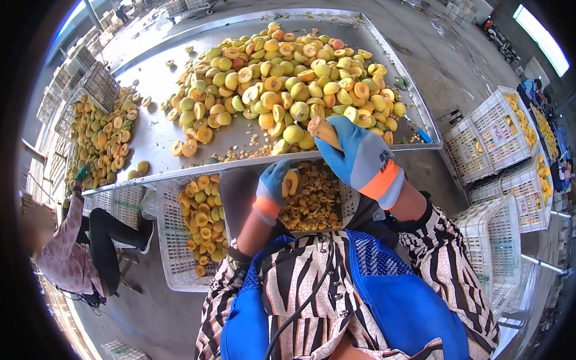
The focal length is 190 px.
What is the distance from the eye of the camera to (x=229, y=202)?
0.52m

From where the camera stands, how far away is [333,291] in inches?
9.10

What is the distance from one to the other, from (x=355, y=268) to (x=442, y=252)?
164 mm

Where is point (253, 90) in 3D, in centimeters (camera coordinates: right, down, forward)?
(-11.7, -29.2, 56.4)

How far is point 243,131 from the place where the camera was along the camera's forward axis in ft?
2.09

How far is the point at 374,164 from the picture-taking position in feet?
0.73

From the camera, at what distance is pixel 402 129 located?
619 millimetres

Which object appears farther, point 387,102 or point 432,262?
point 387,102

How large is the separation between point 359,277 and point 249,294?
167mm

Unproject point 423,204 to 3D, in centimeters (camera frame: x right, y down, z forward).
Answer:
(21.5, 4.0, 24.1)

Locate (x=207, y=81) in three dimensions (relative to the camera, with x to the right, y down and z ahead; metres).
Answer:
(-0.328, -0.386, 0.621)

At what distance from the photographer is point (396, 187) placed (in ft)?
0.74

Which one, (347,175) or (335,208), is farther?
(335,208)

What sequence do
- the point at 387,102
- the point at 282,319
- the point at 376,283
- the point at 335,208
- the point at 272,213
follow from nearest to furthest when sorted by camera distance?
the point at 282,319 → the point at 376,283 → the point at 272,213 → the point at 387,102 → the point at 335,208

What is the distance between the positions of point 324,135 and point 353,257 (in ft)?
0.67

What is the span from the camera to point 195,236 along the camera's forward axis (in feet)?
2.74

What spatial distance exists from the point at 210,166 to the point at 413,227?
54.9 cm

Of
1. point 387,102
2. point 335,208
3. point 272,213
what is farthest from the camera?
point 335,208

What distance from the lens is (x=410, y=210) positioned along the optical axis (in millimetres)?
243

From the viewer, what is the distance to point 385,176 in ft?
0.75

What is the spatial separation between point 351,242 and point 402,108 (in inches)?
23.38

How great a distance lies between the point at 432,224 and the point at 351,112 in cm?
38.6

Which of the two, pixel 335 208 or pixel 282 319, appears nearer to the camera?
pixel 282 319
